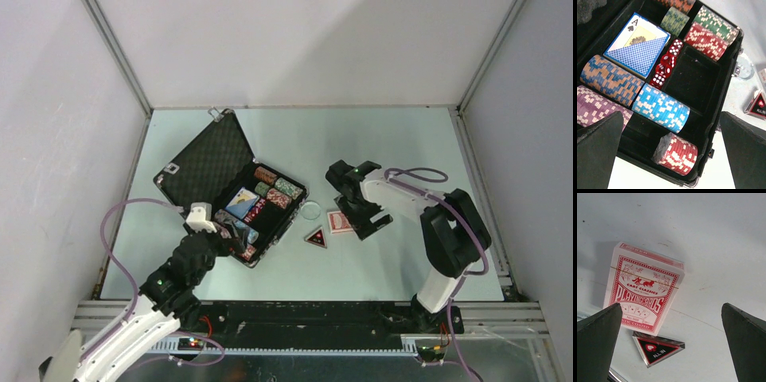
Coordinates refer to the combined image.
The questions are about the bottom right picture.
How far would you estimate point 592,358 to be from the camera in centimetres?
9.6

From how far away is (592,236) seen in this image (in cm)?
15.6

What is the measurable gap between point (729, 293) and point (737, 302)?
16mm

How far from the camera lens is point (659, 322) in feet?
0.607

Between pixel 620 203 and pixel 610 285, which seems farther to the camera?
pixel 610 285

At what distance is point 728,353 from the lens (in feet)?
0.782

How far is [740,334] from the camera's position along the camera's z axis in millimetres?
108

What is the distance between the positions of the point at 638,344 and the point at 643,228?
14.9cm

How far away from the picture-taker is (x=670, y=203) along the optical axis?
0.140m

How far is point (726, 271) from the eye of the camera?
6.73 inches

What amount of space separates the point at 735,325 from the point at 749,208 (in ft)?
0.319

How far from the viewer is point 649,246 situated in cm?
15.9

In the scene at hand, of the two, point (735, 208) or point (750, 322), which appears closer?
point (750, 322)

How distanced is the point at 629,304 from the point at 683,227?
0.299 feet

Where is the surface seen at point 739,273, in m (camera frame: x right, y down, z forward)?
(0.069, -0.014, 0.172)

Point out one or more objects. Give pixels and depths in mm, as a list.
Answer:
- red deck (643, 293): 165 mm
- triangle (657, 346): 224 mm

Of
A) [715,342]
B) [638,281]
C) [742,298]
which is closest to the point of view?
[638,281]

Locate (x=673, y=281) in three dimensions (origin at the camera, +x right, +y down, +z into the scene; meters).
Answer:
(0.002, -0.006, 0.157)
